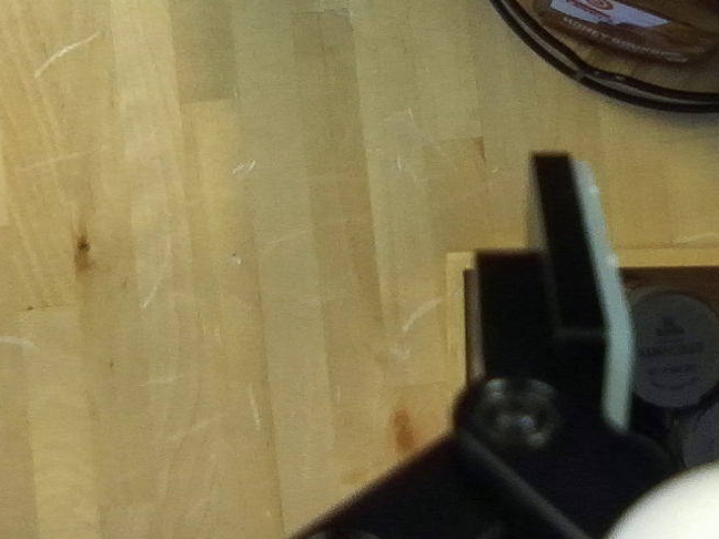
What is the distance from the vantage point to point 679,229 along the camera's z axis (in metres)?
0.542

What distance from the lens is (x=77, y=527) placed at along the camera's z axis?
564 millimetres

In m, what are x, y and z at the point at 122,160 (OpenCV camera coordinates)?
(-0.111, -0.052, 0.556)

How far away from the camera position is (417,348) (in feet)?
1.810

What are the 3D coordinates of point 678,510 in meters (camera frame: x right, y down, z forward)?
(0.025, 0.019, 0.090)

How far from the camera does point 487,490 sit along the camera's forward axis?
111mm

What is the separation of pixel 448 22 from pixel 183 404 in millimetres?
219

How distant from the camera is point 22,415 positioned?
22.17 inches

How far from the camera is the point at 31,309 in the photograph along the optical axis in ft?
1.840

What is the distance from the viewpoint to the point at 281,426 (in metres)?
0.557

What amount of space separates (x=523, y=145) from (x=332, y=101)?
0.093 metres

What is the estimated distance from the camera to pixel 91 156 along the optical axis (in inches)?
21.92

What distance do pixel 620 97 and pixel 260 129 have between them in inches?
6.67

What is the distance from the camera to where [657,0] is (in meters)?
0.405

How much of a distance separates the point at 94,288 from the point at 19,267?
0.037 metres

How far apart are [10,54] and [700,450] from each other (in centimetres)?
36.0

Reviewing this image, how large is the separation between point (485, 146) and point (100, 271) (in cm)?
19.0

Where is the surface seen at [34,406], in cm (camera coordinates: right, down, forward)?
(-15.0, 6.3, 56.3)
